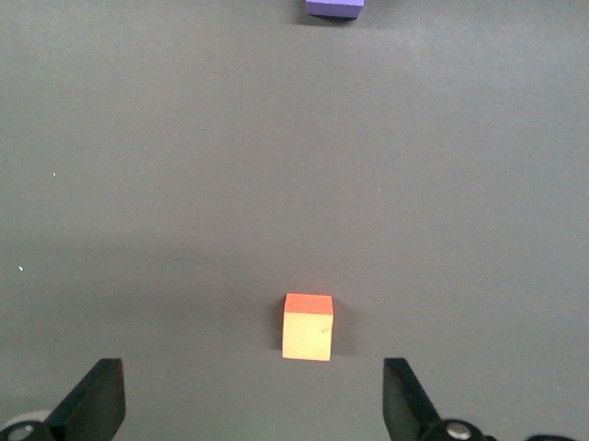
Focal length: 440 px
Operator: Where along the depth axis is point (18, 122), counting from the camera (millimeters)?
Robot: about 566 millimeters
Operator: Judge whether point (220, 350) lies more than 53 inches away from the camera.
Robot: no
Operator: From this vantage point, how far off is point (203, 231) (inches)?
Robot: about 23.3 inches
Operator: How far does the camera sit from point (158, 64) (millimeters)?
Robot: about 543 millimeters
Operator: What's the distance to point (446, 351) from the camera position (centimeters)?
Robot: about 61.7 centimeters
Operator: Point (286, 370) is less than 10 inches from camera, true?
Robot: no
